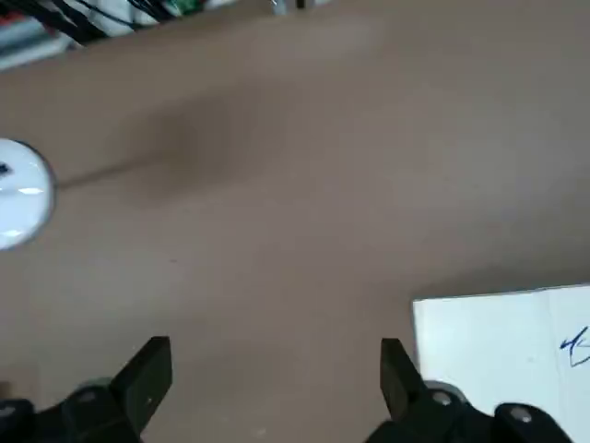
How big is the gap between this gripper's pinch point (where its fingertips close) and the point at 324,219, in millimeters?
280

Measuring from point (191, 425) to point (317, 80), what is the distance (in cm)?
44.2

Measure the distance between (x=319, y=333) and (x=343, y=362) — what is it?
0.043 meters

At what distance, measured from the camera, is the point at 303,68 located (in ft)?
1.434

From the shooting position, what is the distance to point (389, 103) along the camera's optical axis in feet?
1.402

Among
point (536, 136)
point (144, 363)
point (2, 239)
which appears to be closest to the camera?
point (144, 363)

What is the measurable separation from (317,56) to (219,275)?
292mm

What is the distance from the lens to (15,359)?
1.464 feet

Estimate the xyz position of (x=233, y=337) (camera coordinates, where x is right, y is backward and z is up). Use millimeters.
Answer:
(-75, -426, -132)

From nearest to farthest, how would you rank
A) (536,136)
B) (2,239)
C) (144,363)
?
(144,363) < (536,136) < (2,239)

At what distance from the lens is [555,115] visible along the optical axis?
413 millimetres

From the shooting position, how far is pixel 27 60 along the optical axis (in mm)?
454

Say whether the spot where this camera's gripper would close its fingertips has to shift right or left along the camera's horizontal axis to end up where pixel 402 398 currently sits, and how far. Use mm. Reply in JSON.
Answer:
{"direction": "right", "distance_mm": 41}

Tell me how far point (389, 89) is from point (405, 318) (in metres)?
0.273

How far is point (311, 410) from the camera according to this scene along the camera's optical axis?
1.359 feet

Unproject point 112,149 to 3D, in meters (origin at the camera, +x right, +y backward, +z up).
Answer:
(-0.234, -0.451, 0.097)

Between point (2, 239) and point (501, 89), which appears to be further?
point (2, 239)

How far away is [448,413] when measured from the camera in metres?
0.089

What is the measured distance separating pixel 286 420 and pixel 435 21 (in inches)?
19.94

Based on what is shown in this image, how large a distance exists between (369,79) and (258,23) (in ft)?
0.510

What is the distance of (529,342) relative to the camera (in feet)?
1.285

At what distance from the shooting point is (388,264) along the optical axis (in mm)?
418

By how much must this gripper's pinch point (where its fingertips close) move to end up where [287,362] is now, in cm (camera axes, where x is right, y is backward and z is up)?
(-0.3, -26.4, -10.9)

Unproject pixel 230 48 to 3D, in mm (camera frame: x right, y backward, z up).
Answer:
(-82, -445, 223)

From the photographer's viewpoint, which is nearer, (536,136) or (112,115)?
(536,136)

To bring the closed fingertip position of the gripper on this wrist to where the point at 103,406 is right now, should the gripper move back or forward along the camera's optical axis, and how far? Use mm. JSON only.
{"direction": "back", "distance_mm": 64}

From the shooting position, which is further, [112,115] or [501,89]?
[112,115]
